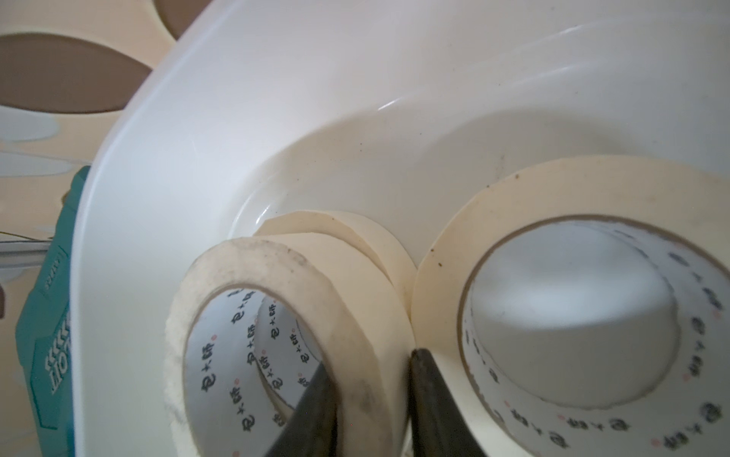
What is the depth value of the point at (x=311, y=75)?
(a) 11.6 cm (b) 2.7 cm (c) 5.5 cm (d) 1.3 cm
(a)
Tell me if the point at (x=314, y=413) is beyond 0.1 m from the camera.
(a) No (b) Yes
(a)
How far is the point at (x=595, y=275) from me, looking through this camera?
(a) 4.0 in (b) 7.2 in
(a)
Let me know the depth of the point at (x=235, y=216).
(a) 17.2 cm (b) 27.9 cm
(a)
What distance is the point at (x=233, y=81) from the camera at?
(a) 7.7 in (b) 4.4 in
(b)
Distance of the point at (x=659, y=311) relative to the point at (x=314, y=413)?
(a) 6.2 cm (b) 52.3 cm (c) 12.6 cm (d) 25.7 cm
(c)
